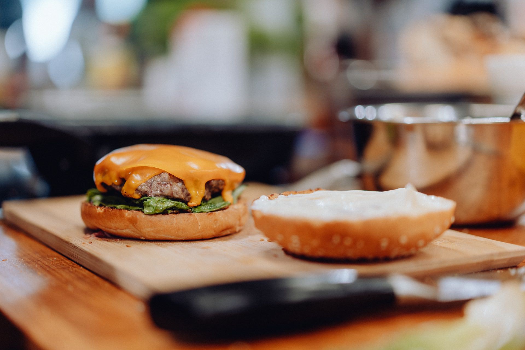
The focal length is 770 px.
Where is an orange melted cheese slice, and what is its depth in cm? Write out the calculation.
Location: (169, 163)
Opposite edges: (95, 165), (244, 172)
Span in the image = √((244 - 95)² + (172 - 165)²) = 149 px
Real span ≈ 9.7 cm
Depth = focal length × real span / span in the image = 770 × 9.7 / 149 = 50.1 cm
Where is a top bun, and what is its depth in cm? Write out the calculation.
Location: (352, 221)
Opposite edges: (256, 223), (453, 220)
Span in the image = √((453 - 256)² + (223 - 220)²) = 197 px
Real span ≈ 10.6 cm
Depth = focal length × real span / span in the image = 770 × 10.6 / 197 = 41.4 cm
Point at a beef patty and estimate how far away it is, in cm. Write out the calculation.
Location: (173, 187)
Opposite edges: (111, 186), (223, 187)
Span in the image = √((223 - 111)² + (187 - 186)²) = 112 px
Real span ≈ 7.2 cm
Depth = focal length × real span / span in the image = 770 × 7.2 / 112 = 49.5 cm
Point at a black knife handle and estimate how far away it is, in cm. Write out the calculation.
Location: (269, 303)
Opposite edges: (151, 314), (393, 292)
Span in the image = √((393 - 151)² + (314 - 292)²) = 243 px
Real span ≈ 10.8 cm
Depth = focal length × real span / span in the image = 770 × 10.8 / 243 = 34.2 cm
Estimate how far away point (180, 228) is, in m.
0.49
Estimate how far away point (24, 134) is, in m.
0.61
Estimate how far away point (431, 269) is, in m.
0.42
